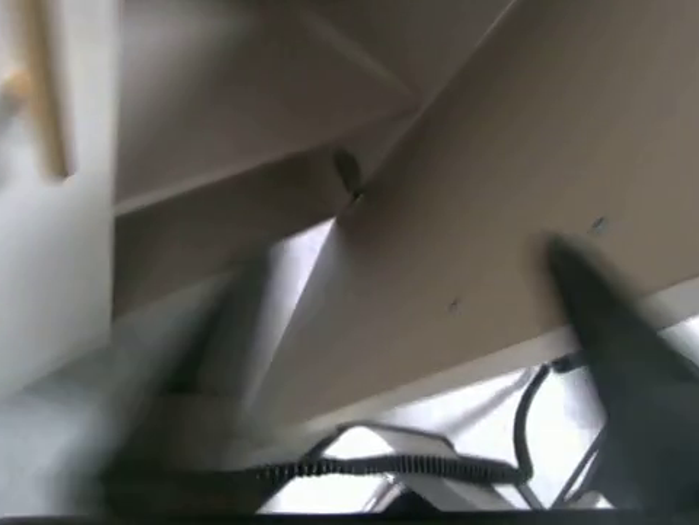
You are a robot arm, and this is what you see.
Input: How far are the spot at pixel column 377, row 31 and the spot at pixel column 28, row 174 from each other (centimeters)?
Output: The distance separating the spot at pixel column 377, row 31 and the spot at pixel column 28, row 174 is roughly 43.4 cm.
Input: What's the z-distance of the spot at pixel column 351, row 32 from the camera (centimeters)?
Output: Relative to the camera, the spot at pixel column 351, row 32 sits at a depth of 55.4 cm.
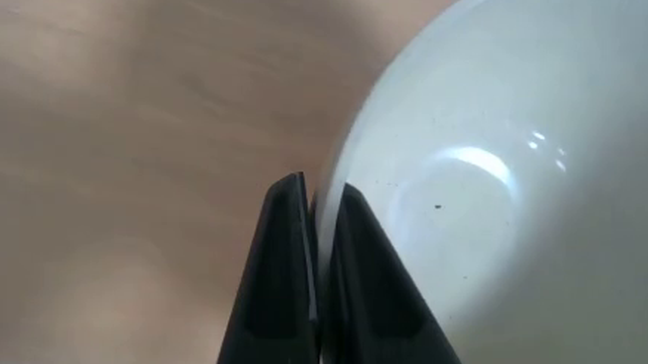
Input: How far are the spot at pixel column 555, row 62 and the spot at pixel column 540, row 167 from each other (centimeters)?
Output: The distance separating the spot at pixel column 555, row 62 and the spot at pixel column 540, row 167 is roughly 4.0 cm.
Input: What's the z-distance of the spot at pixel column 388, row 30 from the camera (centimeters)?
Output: Relative to the camera, the spot at pixel column 388, row 30 sits at a depth of 20.1 cm.
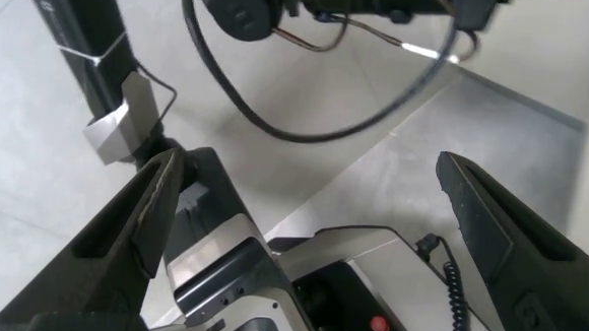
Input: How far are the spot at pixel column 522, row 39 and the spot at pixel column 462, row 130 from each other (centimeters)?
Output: The distance separating the spot at pixel column 522, row 39 and the spot at pixel column 462, row 130 is roughly 27.7 cm.
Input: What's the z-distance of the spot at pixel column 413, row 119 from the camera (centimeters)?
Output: Relative to the camera, the spot at pixel column 413, row 119 sits at a depth of 94.3 cm.
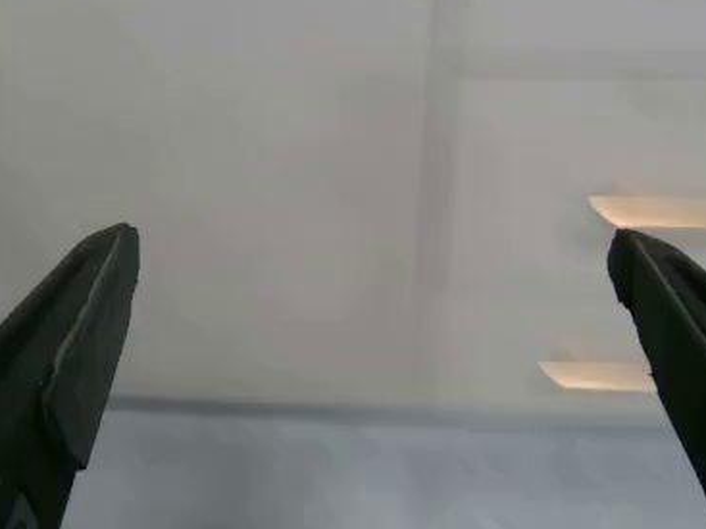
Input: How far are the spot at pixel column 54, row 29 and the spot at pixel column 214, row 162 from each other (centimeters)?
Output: The distance separating the spot at pixel column 54, row 29 and the spot at pixel column 214, row 162 is roughly 15.3 cm.
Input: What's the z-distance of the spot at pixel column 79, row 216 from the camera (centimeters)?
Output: Relative to the camera, the spot at pixel column 79, row 216 sits at a depth of 56.9 cm.
